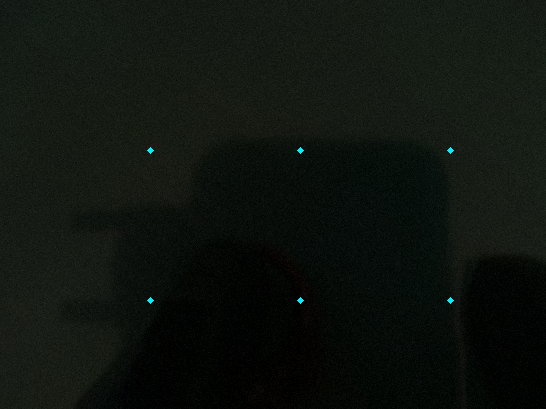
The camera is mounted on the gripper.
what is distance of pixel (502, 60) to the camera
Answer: 11.6 centimetres
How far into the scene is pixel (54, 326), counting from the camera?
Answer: 12.7 centimetres
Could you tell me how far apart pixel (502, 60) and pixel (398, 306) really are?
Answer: 5.4 centimetres
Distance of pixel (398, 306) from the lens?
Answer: 10.8 centimetres
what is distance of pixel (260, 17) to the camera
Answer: 13.4 centimetres
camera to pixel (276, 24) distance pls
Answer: 13.3 centimetres
